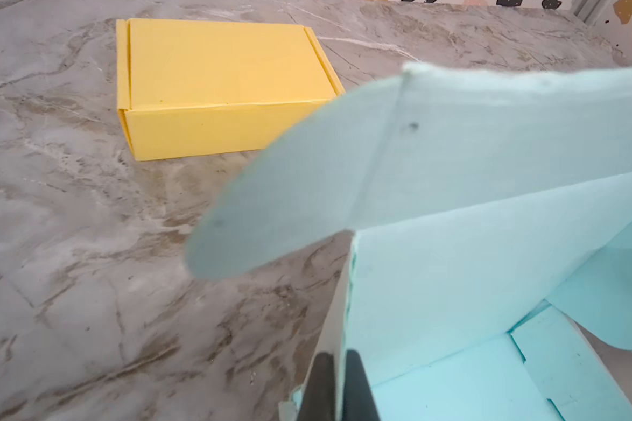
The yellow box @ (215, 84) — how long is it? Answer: Around 6.0 inches
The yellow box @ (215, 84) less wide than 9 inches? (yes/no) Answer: Yes
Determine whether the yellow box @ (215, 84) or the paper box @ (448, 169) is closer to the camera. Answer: The paper box
